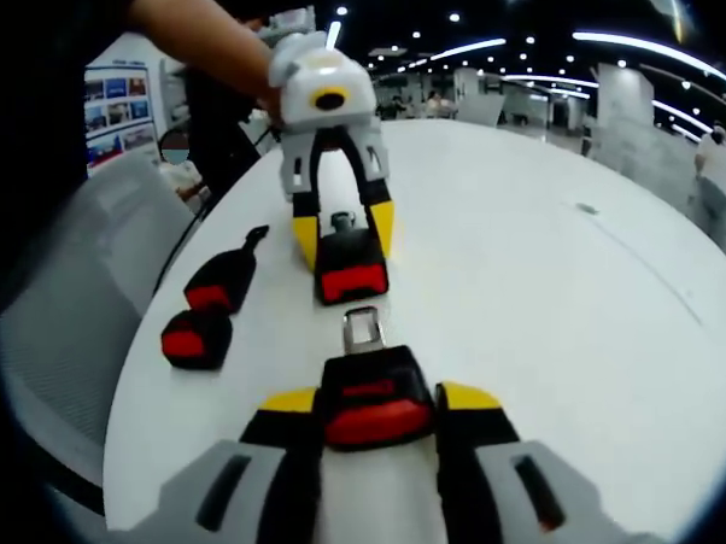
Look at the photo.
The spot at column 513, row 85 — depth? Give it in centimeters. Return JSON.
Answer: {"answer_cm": 369.9}
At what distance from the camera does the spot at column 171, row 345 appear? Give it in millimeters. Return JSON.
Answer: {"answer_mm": 132}
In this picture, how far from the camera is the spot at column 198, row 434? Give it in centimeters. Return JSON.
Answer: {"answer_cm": 10.7}
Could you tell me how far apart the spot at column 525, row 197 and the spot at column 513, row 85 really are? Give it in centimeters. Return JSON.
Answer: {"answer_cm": 601.9}
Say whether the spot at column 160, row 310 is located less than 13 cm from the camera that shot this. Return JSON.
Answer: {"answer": false}
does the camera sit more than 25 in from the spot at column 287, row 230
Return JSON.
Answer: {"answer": false}
